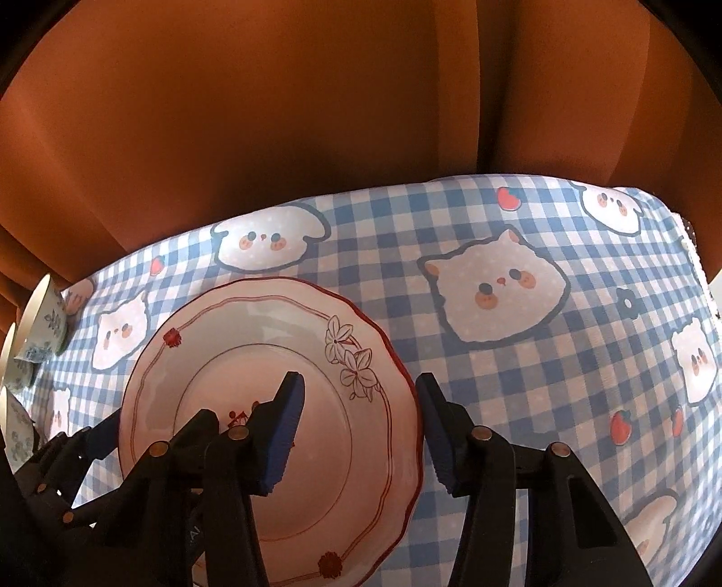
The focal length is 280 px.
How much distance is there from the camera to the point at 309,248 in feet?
0.680

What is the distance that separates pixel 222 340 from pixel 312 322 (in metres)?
0.062

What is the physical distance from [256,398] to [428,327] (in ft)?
0.353

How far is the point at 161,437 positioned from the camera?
0.421 feet

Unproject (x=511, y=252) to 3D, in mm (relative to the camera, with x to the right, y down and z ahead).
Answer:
(112, -42, 180)

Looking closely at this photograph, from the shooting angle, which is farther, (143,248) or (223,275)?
(143,248)

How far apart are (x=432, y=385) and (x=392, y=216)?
0.466 ft

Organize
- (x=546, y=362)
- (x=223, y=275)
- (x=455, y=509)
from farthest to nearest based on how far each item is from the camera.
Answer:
(x=223, y=275) > (x=546, y=362) > (x=455, y=509)

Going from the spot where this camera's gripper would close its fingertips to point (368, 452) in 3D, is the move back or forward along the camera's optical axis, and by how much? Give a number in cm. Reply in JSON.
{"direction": "back", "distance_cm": 1.9}

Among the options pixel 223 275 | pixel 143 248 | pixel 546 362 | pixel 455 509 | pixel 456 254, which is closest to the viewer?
pixel 455 509

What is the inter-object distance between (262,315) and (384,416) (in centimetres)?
8.6

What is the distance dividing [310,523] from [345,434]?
0.051 meters

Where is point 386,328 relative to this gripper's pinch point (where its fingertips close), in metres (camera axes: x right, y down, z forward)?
(0.016, -0.025, 0.036)

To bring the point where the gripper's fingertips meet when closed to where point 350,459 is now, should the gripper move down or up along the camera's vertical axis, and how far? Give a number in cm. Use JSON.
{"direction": "down", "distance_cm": 3.4}

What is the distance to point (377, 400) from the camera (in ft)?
0.377

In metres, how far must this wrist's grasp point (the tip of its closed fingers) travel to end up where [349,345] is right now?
0.020

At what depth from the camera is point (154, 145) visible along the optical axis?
15.6cm

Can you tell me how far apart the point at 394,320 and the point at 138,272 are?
27.9 cm

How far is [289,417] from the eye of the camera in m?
0.091

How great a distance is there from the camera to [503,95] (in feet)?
0.517

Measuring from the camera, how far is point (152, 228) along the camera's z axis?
0.774 feet

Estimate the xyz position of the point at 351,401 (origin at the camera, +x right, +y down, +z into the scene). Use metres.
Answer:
(-0.003, 0.043, 0.126)

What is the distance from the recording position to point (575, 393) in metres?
0.123

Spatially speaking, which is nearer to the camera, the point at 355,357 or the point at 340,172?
the point at 355,357

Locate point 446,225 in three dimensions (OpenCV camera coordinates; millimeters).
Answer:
(67, -64, 197)

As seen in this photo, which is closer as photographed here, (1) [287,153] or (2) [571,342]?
(2) [571,342]

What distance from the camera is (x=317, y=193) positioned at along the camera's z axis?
23.0cm
